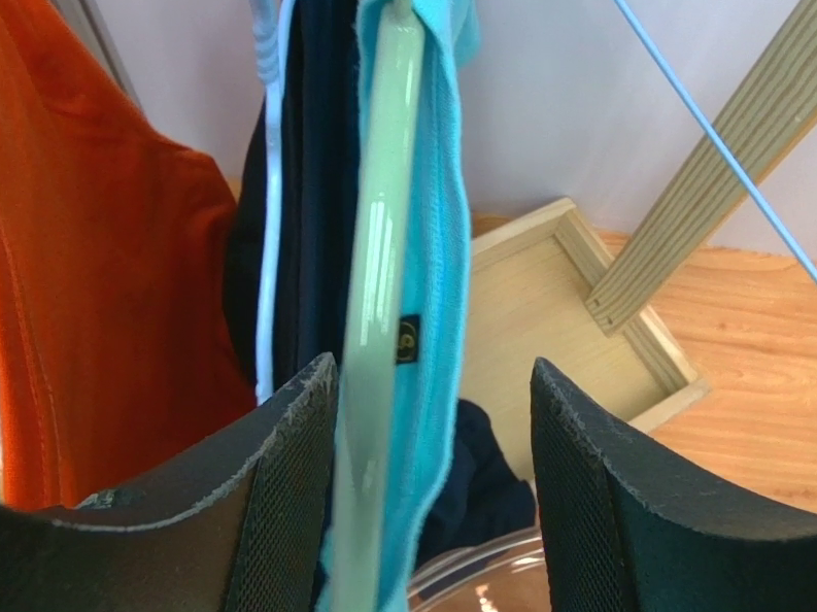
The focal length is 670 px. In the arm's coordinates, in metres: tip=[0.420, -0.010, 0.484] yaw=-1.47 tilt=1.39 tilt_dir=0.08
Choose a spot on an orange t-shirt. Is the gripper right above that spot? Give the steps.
Orange t-shirt: at (78, 250)
Where the gripper would land: (425, 408)
Error right in the picture ≈ -0.156 m
Error up in the picture ≈ 0.109 m
Picture right, in the arm's axes = (cos(yaw), sin(yaw)) = (cos(-1.47), sin(-1.47)) = (0.101, -0.995)
Picture up, in the arm's axes = (-sin(yaw), cos(yaw)) = (0.995, 0.101)
Move = error right * picture right + error up * picture up = -0.156 * (0.101, -0.995) + 0.109 * (0.995, 0.101) = (0.093, 0.166) m
New position = tip + move = (0.420, -0.010) + (0.093, 0.166) = (0.513, 0.156) m
Length of the move = sqrt(0.093^2 + 0.166^2) = 0.190 m
Lined up (within 0.02 m)? 0.190 >= 0.02, so no
